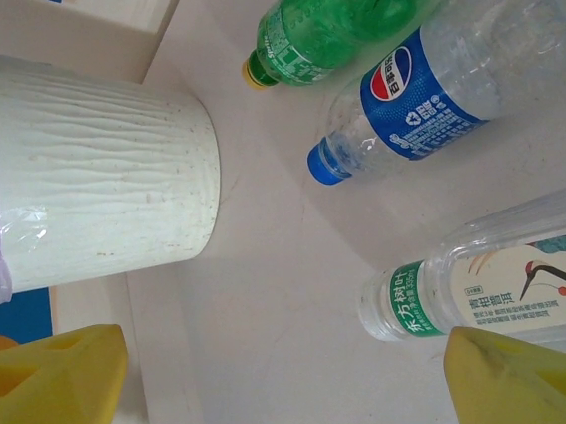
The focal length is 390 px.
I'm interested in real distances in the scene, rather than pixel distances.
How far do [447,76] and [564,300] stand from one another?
0.322ft

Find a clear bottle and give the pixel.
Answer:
[491, 290]

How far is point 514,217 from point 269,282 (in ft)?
0.830

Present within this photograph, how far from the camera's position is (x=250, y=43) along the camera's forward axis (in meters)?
0.387

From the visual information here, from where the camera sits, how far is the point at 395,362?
10.36 inches

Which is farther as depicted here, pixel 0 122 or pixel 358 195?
pixel 0 122

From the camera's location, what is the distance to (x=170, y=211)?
0.411 metres

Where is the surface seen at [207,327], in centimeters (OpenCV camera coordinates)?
(-9.5, 14.4, 49.0)

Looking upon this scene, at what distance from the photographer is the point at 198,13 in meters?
0.475

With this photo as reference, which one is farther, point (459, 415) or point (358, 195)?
point (358, 195)

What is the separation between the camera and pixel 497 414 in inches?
2.93

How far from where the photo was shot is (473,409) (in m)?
0.083

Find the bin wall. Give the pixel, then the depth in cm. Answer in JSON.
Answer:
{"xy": [93, 197], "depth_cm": 35.5}

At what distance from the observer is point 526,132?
194 millimetres

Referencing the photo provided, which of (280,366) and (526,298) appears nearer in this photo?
(526,298)

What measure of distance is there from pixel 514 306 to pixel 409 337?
0.075 metres

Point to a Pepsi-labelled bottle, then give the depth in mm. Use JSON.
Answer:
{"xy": [427, 91], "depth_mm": 175}

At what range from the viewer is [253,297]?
15.80 inches

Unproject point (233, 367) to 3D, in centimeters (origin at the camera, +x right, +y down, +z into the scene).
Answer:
(-5.6, 17.5, 44.2)

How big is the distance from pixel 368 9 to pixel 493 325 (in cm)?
16.7

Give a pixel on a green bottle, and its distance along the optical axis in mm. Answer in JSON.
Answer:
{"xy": [332, 16], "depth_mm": 219}
